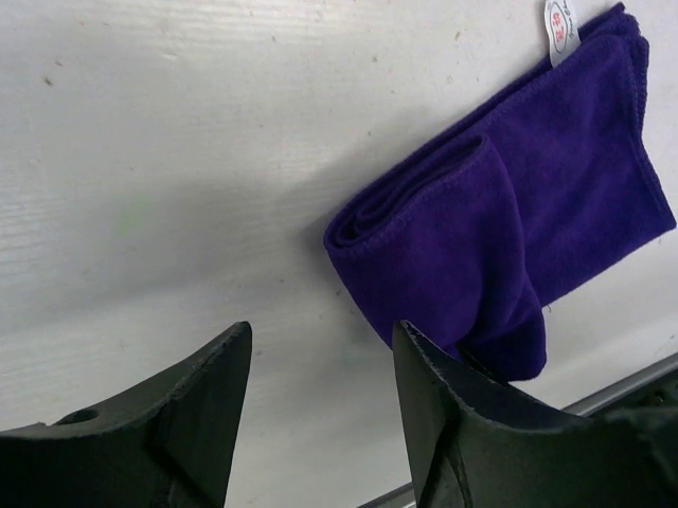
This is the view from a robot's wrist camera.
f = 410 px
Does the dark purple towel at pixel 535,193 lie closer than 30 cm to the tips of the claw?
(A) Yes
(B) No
A
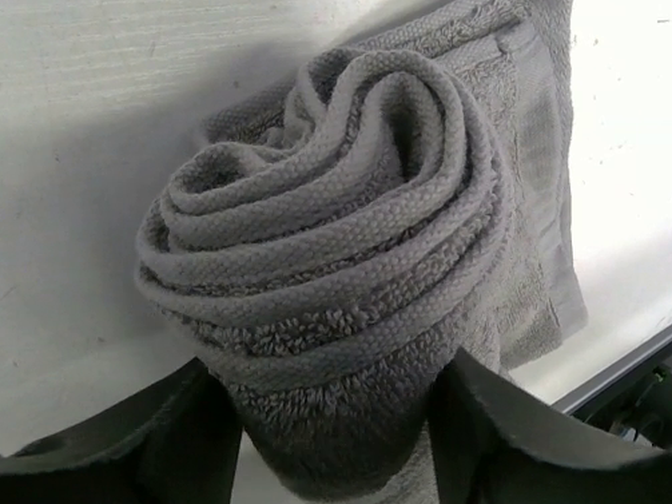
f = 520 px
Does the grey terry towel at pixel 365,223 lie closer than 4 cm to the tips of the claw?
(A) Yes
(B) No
B
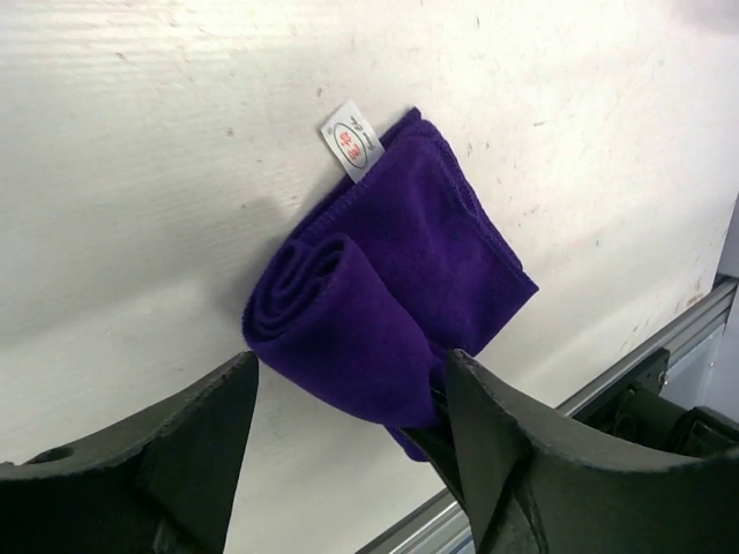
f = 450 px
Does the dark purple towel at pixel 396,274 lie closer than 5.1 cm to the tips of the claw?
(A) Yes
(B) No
B
